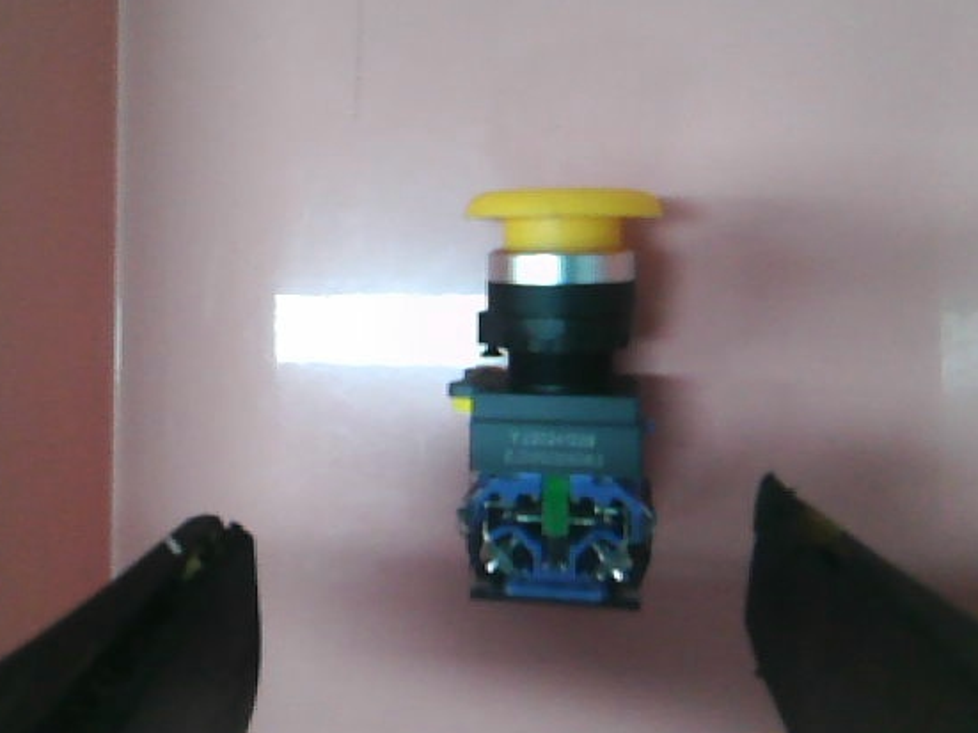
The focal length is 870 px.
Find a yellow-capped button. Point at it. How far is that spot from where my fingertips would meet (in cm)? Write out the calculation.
Where the fingertips would meet: at (501, 574), depth ≈ 11.7 cm
Yellow-capped button: at (545, 220), depth ≈ 15.9 cm
Forward = object depth - fingertip depth = 15.9 - 11.7 = 4.2 cm
Right of the fingertips ≈ 0.9 cm
Down from the fingertips ≈ -5.3 cm
Distance = sqrt(forward^2 + right^2 + down^2) = sqrt(4.2^2 + 0.9^2 + (-5.3)^2) = 6.8 cm
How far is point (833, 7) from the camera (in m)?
0.19
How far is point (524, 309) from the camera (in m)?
0.16
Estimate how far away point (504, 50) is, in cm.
19.5
